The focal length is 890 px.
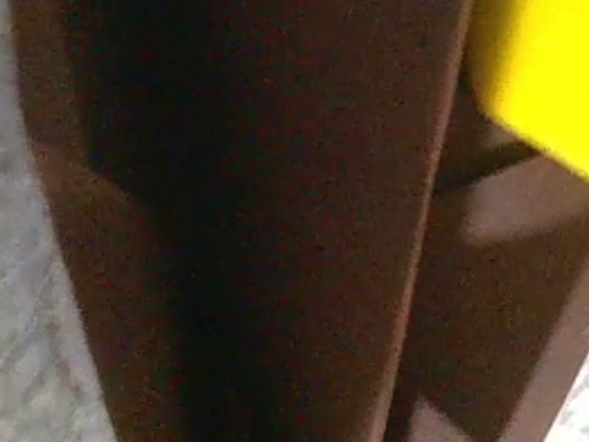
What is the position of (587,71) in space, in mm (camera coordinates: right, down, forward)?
(25, -13, 74)

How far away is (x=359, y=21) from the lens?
0.266ft

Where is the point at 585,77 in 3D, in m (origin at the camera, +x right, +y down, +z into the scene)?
(0.025, -0.012, 0.074)

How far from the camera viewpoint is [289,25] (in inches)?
3.33

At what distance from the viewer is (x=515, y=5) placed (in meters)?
0.080

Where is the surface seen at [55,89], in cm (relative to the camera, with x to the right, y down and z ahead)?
(-2.4, -1.3, 9.0)

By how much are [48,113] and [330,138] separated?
0.096 feet

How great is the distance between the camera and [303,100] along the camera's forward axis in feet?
0.277

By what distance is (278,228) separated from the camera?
87 millimetres

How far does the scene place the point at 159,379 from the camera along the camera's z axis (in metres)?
0.082

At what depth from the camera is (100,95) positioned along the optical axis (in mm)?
89

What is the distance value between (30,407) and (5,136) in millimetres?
30

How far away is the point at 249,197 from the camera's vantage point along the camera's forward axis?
8.8cm

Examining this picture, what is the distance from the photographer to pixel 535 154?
0.318 ft

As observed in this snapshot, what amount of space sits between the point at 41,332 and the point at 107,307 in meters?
0.020
